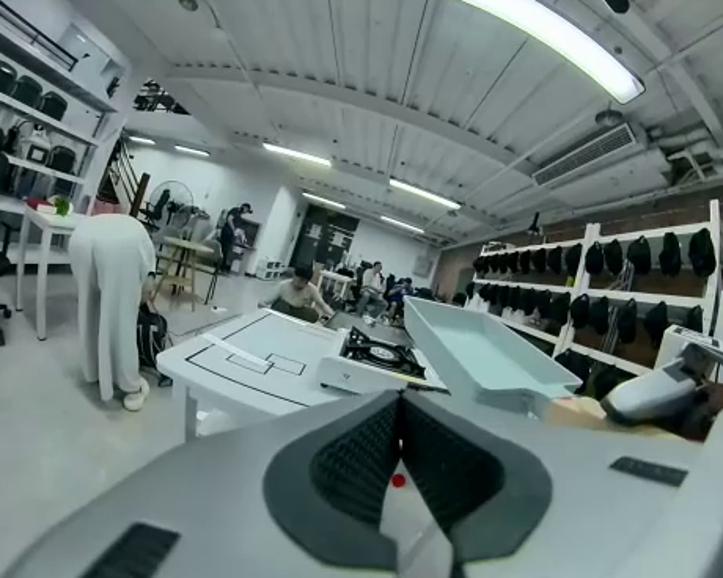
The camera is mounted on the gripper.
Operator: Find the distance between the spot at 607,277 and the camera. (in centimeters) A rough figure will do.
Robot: Approximately 147 cm.
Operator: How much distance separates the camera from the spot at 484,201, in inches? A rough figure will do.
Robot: Approximately 146 in.
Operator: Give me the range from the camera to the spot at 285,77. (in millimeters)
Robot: Approximately 2186 mm.
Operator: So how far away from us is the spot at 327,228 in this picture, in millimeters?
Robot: Approximately 5068 mm.
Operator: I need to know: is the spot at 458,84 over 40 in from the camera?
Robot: Yes.
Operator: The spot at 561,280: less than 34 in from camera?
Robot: No.
